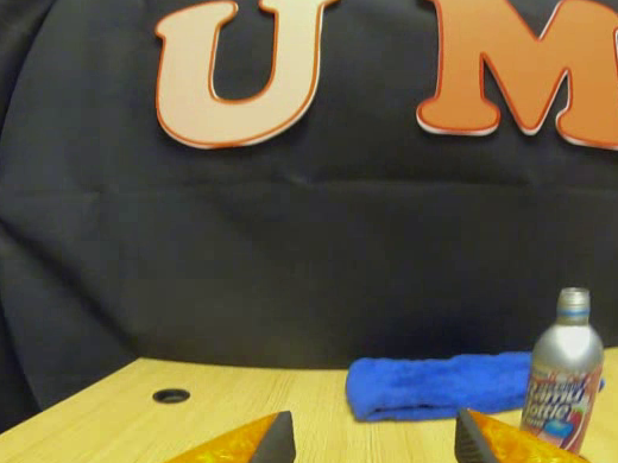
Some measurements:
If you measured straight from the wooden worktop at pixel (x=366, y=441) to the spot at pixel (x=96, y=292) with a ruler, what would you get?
Somewhere around 20.8 in.
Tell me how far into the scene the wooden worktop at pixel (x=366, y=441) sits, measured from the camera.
Roughly 14.2 in from the viewpoint.
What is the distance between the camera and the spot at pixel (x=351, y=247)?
Depth: 21.3 in.
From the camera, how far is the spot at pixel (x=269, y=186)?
It's about 21.8 in away.
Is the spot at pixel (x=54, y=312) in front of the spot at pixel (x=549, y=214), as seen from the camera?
No
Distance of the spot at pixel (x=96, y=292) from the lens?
It's roughly 23.9 in from the lens.
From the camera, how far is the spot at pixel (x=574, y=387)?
8.1 in, roughly.
